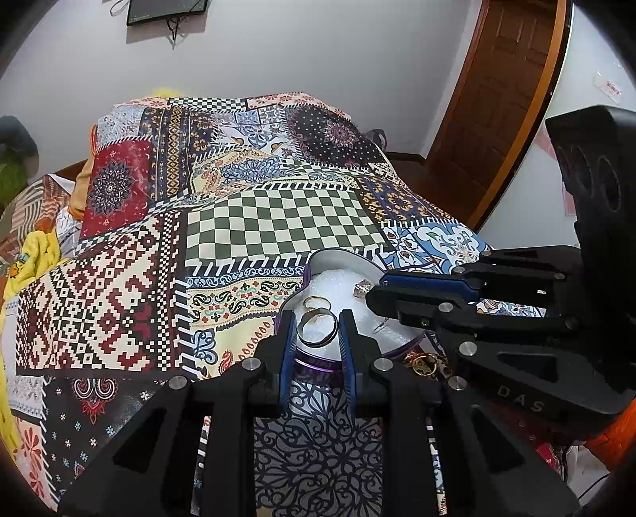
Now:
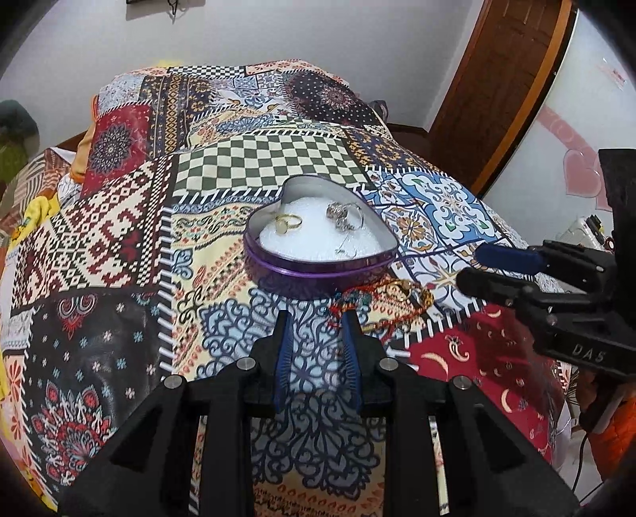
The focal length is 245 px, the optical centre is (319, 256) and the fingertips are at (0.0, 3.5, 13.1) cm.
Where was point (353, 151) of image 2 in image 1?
[367, 205]
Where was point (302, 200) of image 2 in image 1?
[325, 274]
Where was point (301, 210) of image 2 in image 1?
[328, 290]
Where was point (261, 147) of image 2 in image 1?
[274, 205]
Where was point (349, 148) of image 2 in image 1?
[363, 201]
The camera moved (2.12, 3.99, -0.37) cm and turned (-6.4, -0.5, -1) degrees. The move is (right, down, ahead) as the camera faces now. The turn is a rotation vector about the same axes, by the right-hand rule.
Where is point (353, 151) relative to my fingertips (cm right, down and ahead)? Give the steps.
Match in image 1: (367, 205)
Lens distortion: too large to triangulate
Depth by eye ≈ 30.3 cm
Right of the camera ≈ 4.5 cm
Down from the camera ≈ -13.9 cm
Offset = (right, down, depth) − fingertips = (4.5, -13.9, 30.3) − (0.0, 3.5, 13.1) = (4.5, -17.4, 17.2) cm
Between the fingers? no
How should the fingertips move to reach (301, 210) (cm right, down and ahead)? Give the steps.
Match in image 1: (328, 290)
Lens distortion: small
Corrected for the turn = (328, 290) rotated by (6.4, 0.5, 1) degrees = (330, 263)
Disparity in y = 263 − 210 = 53 px
Pixels from centre = 263 − 256 = 7 px
Depth = (focal length × move down − pixels from centre × move ahead) ÷ disparity = (245 × 3.99 − 7 × (-0.37)) ÷ 53 = (977.55 − (-2.59)) ÷ 53 = 980.14 ÷ 53 = 18.5 cm
Right of the camera = (x − centre x) × depth ÷ focal length = (301 − 319) × 18.5 ÷ 245 = -1.4 cm
Down from the camera = (y − centre y) × depth ÷ focal length = (210 − 256) × 18.5 ÷ 245 = -3.5 cm
Offset = (right, down, depth) − fingertips = (-1.4, -3.5, 18.5) − (0.0, 3.5, 13.1) = (-1.4, -7.0, 5.4) cm
Between the fingers? no
